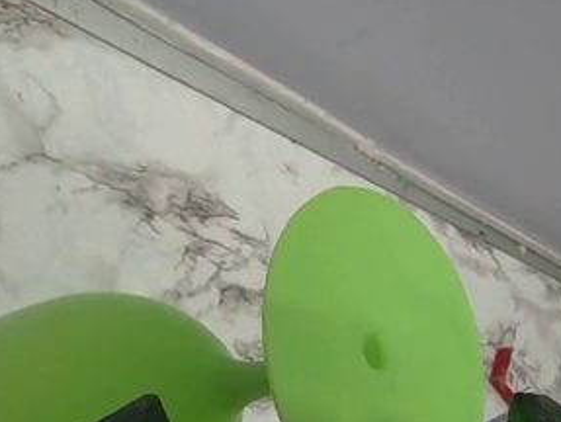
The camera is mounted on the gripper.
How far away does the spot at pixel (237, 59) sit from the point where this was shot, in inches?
Approx. 20.7 inches.
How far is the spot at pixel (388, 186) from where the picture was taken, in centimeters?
Approx. 61.7 centimeters.
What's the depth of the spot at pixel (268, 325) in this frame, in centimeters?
Approx. 14.1 centimeters.
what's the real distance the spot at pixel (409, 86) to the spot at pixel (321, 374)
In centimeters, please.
Approx. 43.5 centimeters.
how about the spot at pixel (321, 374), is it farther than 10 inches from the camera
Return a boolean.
False
